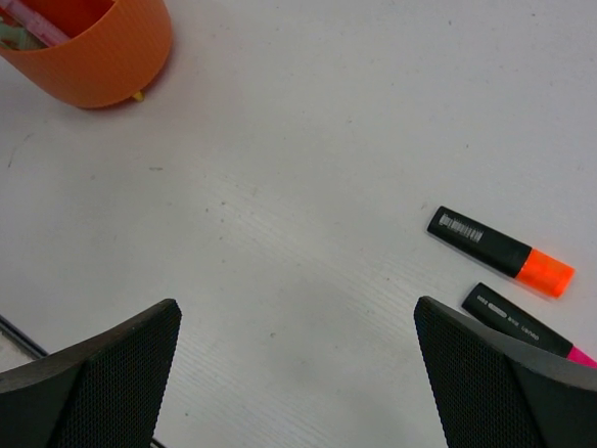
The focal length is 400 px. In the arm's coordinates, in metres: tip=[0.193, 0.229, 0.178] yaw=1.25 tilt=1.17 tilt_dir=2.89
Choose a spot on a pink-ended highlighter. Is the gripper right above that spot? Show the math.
Pink-ended highlighter: pixel (493, 311)
Where the gripper would land: (334, 337)
Error right in the image: about 0.116 m
Error up in the image: about 0.016 m
Image right, in the arm's axes = (cos(yaw), sin(yaw)) = (cos(1.25), sin(1.25)) = (0.315, 0.949)
Image up, in the arm's axes = (-sin(yaw), cos(yaw)) = (-0.949, 0.315)
Move = error right * image right + error up * image up = 0.116 * (0.315, 0.949) + 0.016 * (-0.949, 0.315) = (0.021, 0.115) m
Goal = tip + move = (0.193, 0.229) + (0.021, 0.115) = (0.214, 0.344) m
Distance to move = sqrt(0.021^2 + 0.115^2) = 0.117 m
Lined up (within 0.02 m)? 0.117 >= 0.02, so no
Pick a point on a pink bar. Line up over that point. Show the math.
Pink bar: pixel (575, 352)
Where the gripper would land: (334, 337)
Error right in the image: about 0.164 m
Error up in the image: about -0.013 m
Image right, in the arm's axes = (cos(yaw), sin(yaw)) = (cos(1.25), sin(1.25)) = (0.315, 0.949)
Image up, in the arm's axes = (-sin(yaw), cos(yaw)) = (-0.949, 0.315)
Move = error right * image right + error up * image up = 0.164 * (0.315, 0.949) + (-0.013) * (-0.949, 0.315) = (0.064, 0.152) m
Goal = tip + move = (0.193, 0.229) + (0.064, 0.152) = (0.257, 0.381) m
Distance to move = sqrt(0.064^2 + 0.152^2) = 0.165 m
Lined up already (within 0.02 m)? 0.165 >= 0.02, so no
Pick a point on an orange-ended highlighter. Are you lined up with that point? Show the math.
Orange-ended highlighter: pixel (513, 258)
Where the gripper would land: (334, 337)
Error right in the image: about 0.134 m
Error up in the image: about 0.055 m
Image right, in the arm's axes = (cos(yaw), sin(yaw)) = (cos(1.25), sin(1.25)) = (0.315, 0.949)
Image up, in the arm's axes = (-sin(yaw), cos(yaw)) = (-0.949, 0.315)
Move = error right * image right + error up * image up = 0.134 * (0.315, 0.949) + 0.055 * (-0.949, 0.315) = (-0.010, 0.144) m
Goal = tip + move = (0.193, 0.229) + (-0.010, 0.144) = (0.183, 0.373) m
Distance to move = sqrt((-0.010)^2 + 0.144^2) = 0.144 m
Lined up (within 0.02 m)? 0.144 >= 0.02, so no
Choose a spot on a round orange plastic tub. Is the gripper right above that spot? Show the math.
Round orange plastic tub: pixel (116, 51)
Where the gripper would land: (334, 337)
Error right in the image: about -0.171 m
Error up in the image: about 0.228 m
Image right, in the arm's axes = (cos(yaw), sin(yaw)) = (cos(1.25), sin(1.25)) = (0.315, 0.949)
Image up, in the arm's axes = (-sin(yaw), cos(yaw)) = (-0.949, 0.315)
Move = error right * image right + error up * image up = -0.171 * (0.315, 0.949) + 0.228 * (-0.949, 0.315) = (-0.270, -0.090) m
Goal = tip + move = (0.193, 0.229) + (-0.270, -0.090) = (-0.077, 0.139) m
Distance to move = sqrt((-0.270)^2 + (-0.090)^2) = 0.285 m
Lined up (within 0.02 m)? 0.285 >= 0.02, so no
